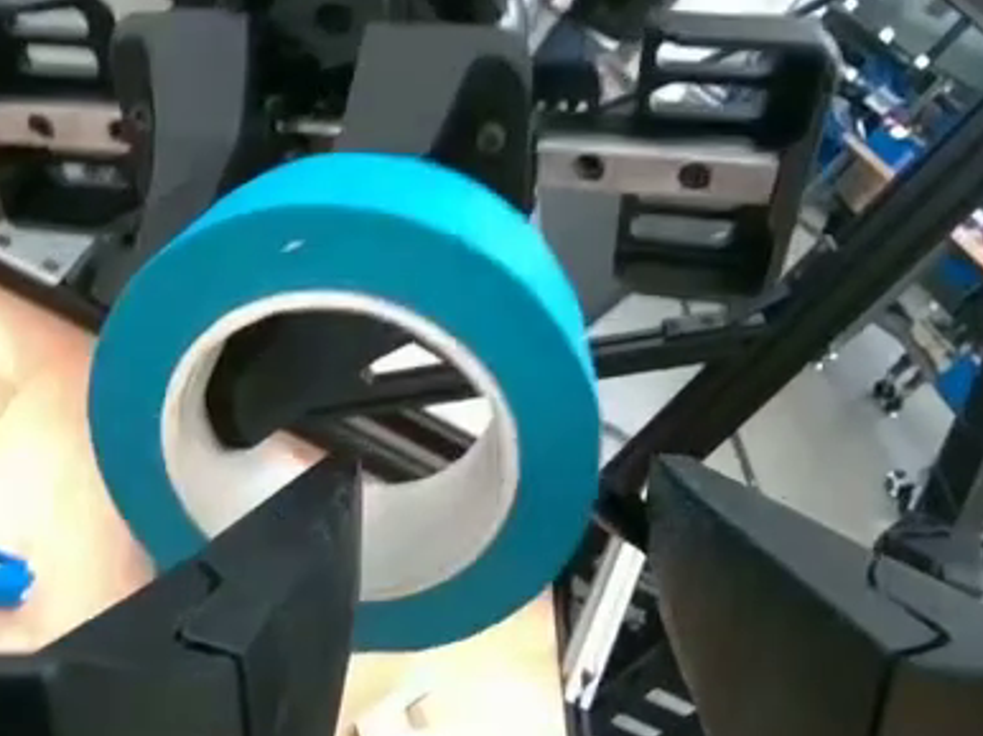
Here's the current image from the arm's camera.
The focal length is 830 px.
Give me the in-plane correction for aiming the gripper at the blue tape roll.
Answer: 0.6 inches left, 1.4 inches up
